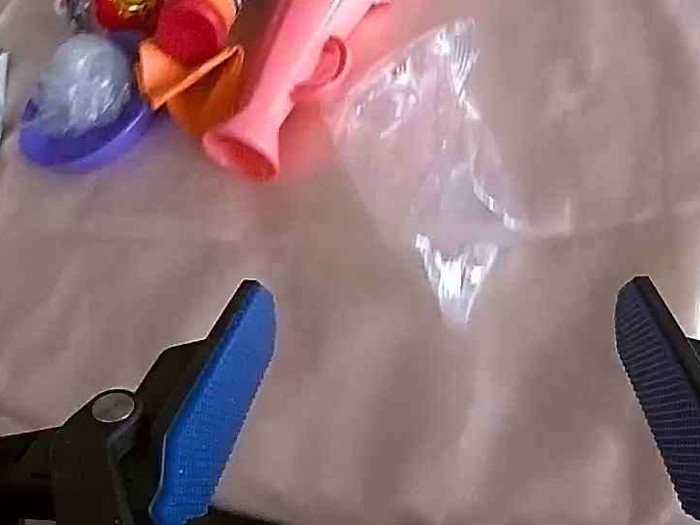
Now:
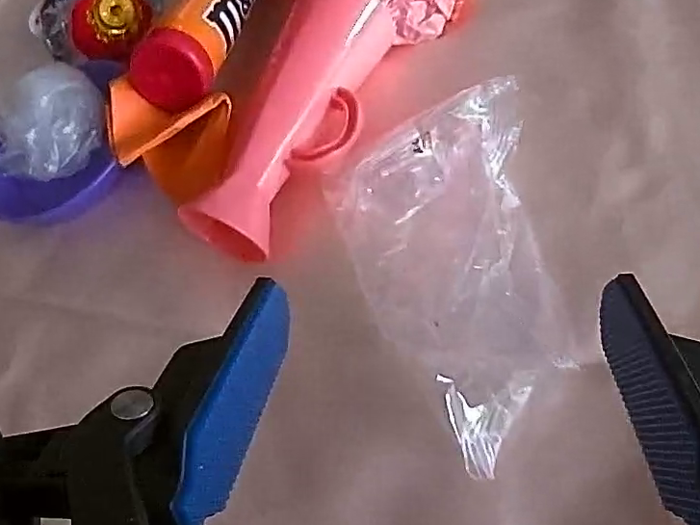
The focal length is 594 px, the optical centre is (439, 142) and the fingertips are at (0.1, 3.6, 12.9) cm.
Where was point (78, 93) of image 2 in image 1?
[109, 56]
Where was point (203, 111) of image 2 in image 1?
[220, 59]
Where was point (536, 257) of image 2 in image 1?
[496, 156]
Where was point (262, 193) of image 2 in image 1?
[272, 120]
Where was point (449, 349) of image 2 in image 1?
[426, 225]
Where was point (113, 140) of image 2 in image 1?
[144, 89]
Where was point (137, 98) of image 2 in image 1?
[162, 55]
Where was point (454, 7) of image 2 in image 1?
out of view
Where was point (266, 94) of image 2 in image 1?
[270, 45]
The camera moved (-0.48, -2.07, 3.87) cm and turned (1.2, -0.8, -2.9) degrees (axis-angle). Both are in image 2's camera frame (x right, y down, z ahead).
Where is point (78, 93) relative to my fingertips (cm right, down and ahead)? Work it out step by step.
In image 1: (109, 56)
Lens distortion: too large to triangulate
Depth ≈ 17.4 cm
Right of the camera ≈ -12.2 cm
Down from the camera ≈ -1.6 cm
Offset = (right, down, depth) − fingertips = (-12.2, -1.6, 17.4) − (0.1, 3.6, 12.9) = (-12.3, -5.2, 4.5) cm
Between the fingers? no
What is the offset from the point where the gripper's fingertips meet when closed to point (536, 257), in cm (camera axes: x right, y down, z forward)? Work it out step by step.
In image 1: (496, 156)
Lens distortion: small
Without the rotation = (496, 156) rotated by (-1.2, 0.8, 2.9) degrees = (503, 172)
Disparity in y = 172 − 257 = -85 px
Pixels from centre = 172 − 142 = 30 px
Depth = (focal length × move down − pixels from centre × move ahead) / disparity = (594 × (-2.07) − 30 × 3.87) / (-85) = (-1229.58 − 116.1) / (-85) = -1345.68 / (-85) = 15.8 cm
Right of the camera ≈ 2.7 cm
Down from the camera ≈ 3.2 cm
Offset = (right, down, depth) − fingertips = (2.7, 3.2, 15.8) − (0.1, 3.6, 12.9) = (2.6, -0.4, 2.9) cm
Between the fingers? no
